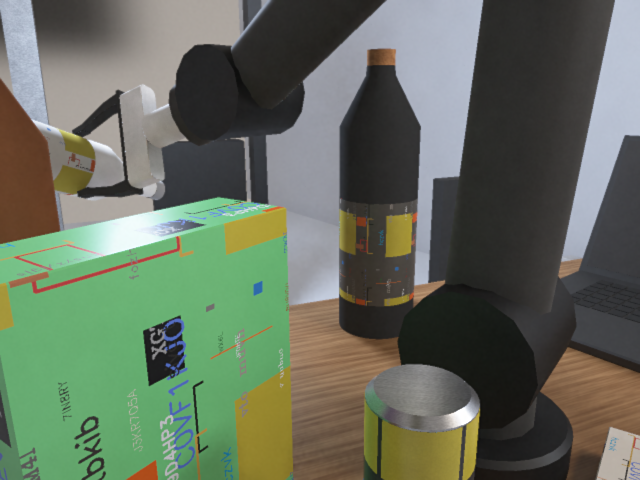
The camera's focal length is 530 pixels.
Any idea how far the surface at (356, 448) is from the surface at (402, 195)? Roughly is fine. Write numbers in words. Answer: Twenty-six centimetres
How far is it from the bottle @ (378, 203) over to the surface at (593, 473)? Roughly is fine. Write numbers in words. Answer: Thirty centimetres
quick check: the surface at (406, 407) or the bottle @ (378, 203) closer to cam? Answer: The surface at (406, 407)
